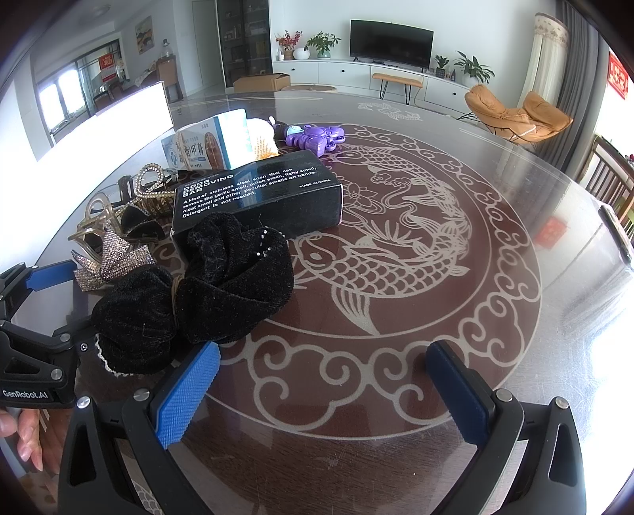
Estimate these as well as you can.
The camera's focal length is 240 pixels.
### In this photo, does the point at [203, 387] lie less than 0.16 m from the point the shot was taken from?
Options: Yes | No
Yes

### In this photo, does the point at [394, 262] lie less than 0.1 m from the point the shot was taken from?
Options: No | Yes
No

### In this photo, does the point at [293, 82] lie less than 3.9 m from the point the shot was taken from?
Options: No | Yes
Yes

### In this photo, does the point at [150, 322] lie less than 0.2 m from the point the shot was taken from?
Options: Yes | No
Yes

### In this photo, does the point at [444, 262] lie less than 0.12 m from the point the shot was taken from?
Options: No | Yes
No

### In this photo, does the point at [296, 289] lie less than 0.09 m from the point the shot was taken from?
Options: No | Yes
No

